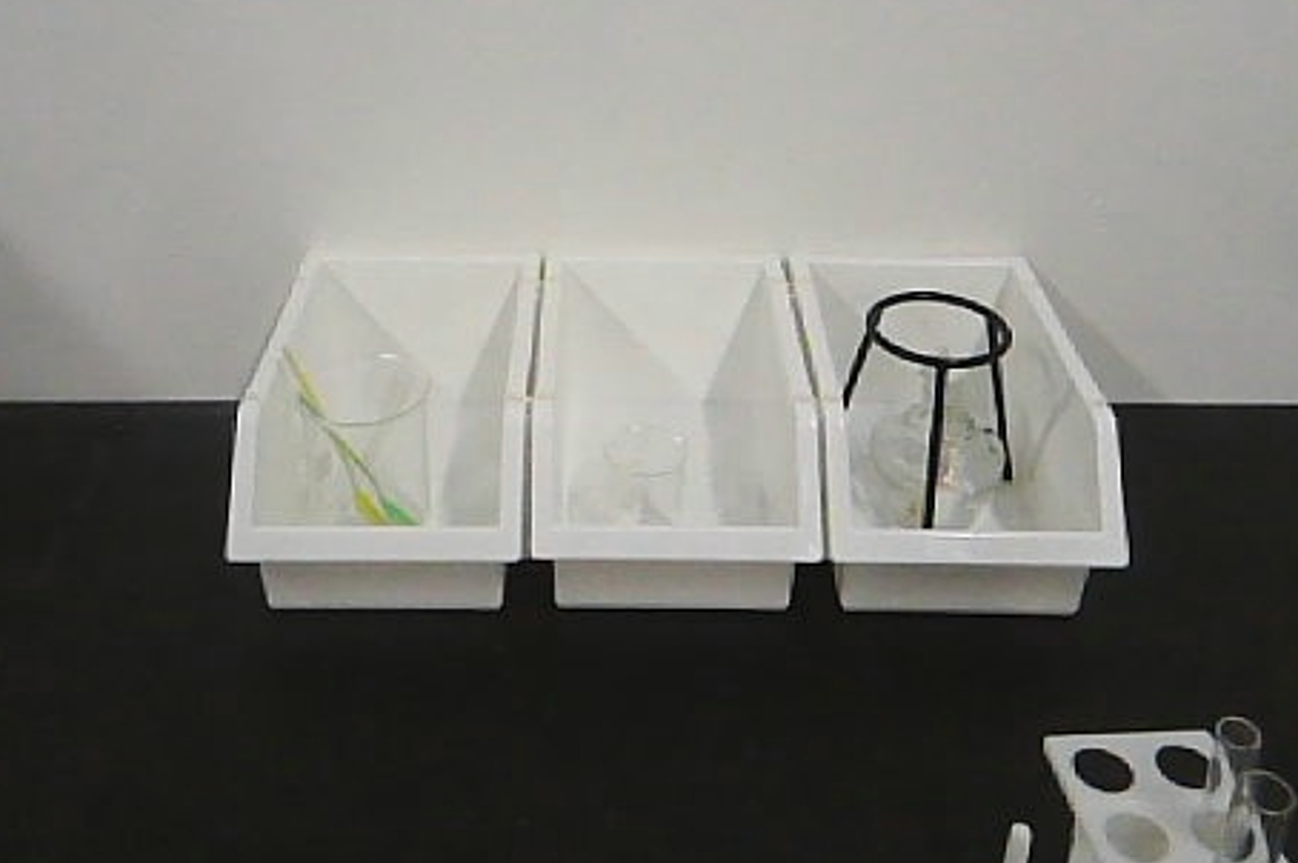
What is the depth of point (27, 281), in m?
0.937
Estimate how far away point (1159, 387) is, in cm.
96.6
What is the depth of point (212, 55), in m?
0.863
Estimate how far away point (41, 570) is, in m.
0.814
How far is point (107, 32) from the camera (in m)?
0.862
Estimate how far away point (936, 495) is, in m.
0.841
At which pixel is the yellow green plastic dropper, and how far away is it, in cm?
(373, 495), 84.0 cm
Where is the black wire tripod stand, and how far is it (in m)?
(936, 330), 0.920 m
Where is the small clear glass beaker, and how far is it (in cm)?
(641, 461), 88.5 cm
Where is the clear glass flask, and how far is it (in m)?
(896, 412), 0.947 m
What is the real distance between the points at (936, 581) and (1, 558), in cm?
53.5
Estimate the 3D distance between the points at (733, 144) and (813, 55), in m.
0.075
